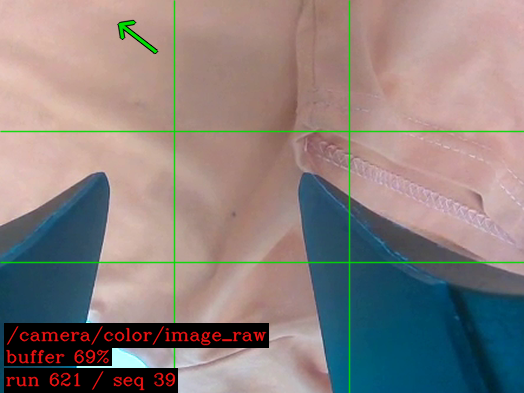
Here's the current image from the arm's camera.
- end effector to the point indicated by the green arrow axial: 8.8 cm
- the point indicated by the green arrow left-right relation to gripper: Left
